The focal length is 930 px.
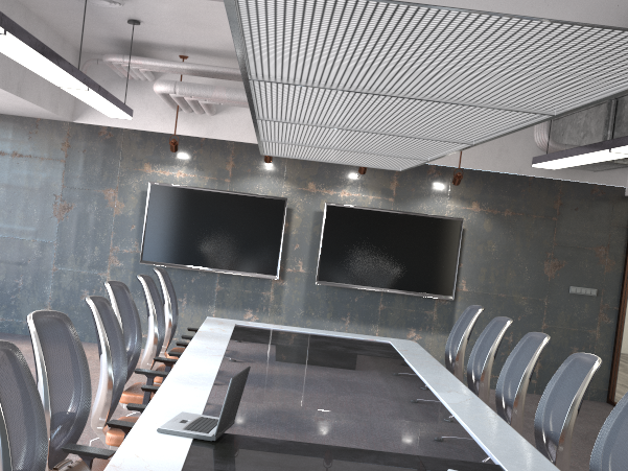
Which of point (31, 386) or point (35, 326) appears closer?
point (31, 386)

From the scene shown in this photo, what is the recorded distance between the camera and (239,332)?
298 inches

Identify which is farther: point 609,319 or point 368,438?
point 609,319

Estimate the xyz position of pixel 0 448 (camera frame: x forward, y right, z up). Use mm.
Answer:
(3001, -1031, -701)

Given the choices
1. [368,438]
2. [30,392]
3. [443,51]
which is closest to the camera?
[443,51]

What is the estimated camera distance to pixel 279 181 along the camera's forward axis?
10818mm

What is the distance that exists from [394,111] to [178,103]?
5.64 m

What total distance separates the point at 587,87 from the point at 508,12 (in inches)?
44.4

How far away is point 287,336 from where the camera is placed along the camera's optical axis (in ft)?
25.2

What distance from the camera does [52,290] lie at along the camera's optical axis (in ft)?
35.2

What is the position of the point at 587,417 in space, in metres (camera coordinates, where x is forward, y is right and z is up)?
(9.89, 2.89, -1.92)

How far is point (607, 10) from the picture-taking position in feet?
7.70

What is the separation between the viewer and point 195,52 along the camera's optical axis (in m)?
9.81

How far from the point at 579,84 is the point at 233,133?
7.74m

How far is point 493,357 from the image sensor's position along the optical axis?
22.6 ft

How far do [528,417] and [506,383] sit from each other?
137 inches

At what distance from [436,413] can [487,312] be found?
234 inches

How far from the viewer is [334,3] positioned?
2503 mm

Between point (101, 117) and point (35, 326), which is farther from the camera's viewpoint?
point (101, 117)

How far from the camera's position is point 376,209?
10.7 m

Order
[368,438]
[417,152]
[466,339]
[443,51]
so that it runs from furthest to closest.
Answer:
[466,339] > [417,152] > [368,438] > [443,51]

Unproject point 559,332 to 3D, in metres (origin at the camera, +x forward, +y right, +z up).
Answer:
(10.99, 2.88, -1.14)

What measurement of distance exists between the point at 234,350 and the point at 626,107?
177 inches
